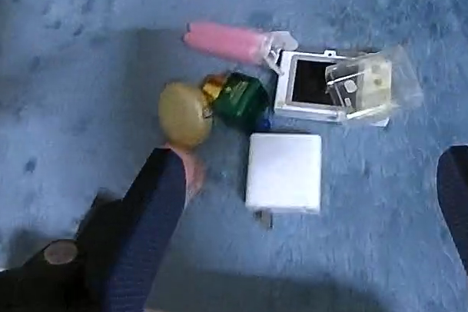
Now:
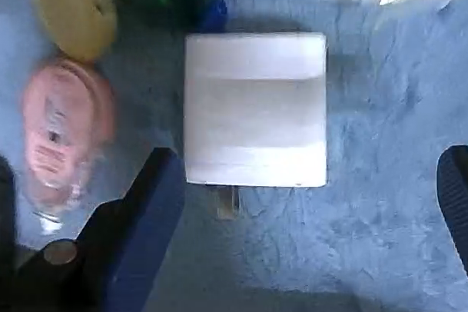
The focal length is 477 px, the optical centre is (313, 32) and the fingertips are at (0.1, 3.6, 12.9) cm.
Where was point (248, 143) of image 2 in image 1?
[277, 188]
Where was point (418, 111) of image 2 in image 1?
[371, 178]
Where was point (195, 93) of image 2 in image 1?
[253, 161]
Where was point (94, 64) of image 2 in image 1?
[193, 148]
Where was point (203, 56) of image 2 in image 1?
[256, 144]
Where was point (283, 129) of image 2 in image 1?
[296, 181]
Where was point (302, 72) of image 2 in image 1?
[308, 153]
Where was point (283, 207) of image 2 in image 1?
[295, 227]
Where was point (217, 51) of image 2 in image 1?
[263, 141]
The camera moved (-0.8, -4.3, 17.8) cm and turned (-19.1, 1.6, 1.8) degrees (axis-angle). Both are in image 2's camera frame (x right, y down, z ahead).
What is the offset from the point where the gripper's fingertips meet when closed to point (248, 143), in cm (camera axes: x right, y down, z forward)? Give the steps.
Match in image 1: (277, 188)
Lens distortion: small
With the camera's turn undone = (277, 188) rotated by (19.1, -1.6, -1.8) degrees = (268, 25)
Disparity in y = 25 - 143 = -118 px
Pixels from centre = 25 - 32 = -7 px
Depth = (focal length · move down - pixels from centre · move ahead) / disparity = (477 · (-4.3) - (-7) · 17.8) / (-118) = (-2051.1 - (-124.6)) / (-118) = -1926.5 / (-118) = 16.3 cm
Right of the camera = (x - centre x) · depth / focal length = (248 - 313) · 16.3 / 477 = -2.2 cm
Down from the camera = (y - centre y) · depth / focal length = (143 - 32) · 16.3 / 477 = 3.8 cm
From the fingertips = (right, down, depth) - fingertips = (-2.2, 3.8, 16.3) - (0.1, 3.6, 12.9) = (-2.3, 0.2, 3.4) cm
Would closing now pinch that exact spot? no
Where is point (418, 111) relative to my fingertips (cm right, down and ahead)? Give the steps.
Match in image 1: (371, 178)
Lens distortion: too large to triangulate
Estimated depth ≈ 19.4 cm
Right of the camera ≈ 4.4 cm
Down from the camera ≈ 3.3 cm
From the fingertips = (right, down, depth) - fingertips = (4.4, 3.3, 19.4) - (0.1, 3.6, 12.9) = (4.3, -0.3, 6.5) cm
Would closing now pinch that exact spot? no
